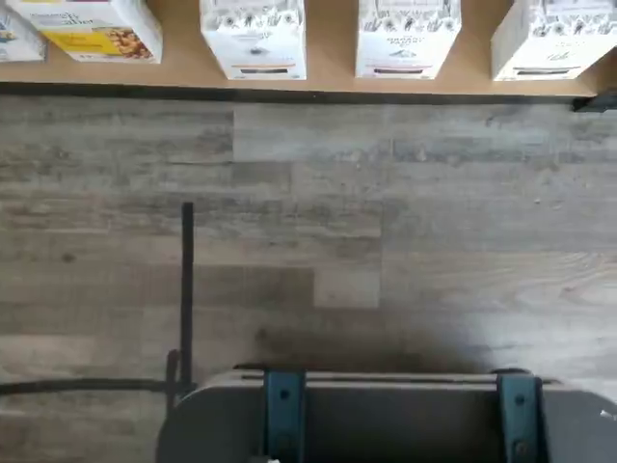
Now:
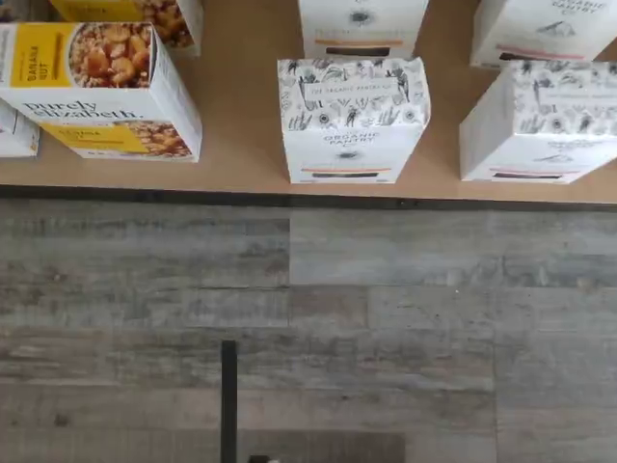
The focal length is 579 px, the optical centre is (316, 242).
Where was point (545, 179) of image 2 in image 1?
[413, 75]
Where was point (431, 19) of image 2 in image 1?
out of view
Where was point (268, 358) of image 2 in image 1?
[217, 214]
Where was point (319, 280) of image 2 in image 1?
[255, 158]
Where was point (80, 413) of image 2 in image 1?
[81, 252]
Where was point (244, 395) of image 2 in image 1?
[198, 241]
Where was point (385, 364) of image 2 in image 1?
[302, 219]
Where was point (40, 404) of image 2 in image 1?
[51, 246]
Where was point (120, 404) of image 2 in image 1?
[109, 246]
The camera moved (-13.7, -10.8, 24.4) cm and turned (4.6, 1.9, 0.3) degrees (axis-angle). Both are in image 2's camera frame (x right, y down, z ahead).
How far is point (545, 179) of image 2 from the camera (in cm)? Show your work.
In image 1: (413, 75)
Lens distortion: small
With the camera's turn undone = (413, 75) rotated by (-4.6, -1.9, -0.3) degrees = (391, 125)
Parallax in x = 391 - 545 = -154 px
Pixels from centre = 391 - 316 = 75 px
Depth = (focal length * move right - pixels from centre * move ahead) / parallax = (579 * (-13.7) - 75 * 24.4) / (-154) = (-7932.3 - 1830) / (-154) = -9762.3 / (-154) = 63.4 cm
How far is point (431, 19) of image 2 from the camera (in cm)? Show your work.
In image 1: out of view, so can't triangulate
Estimated depth: about 69.6 cm
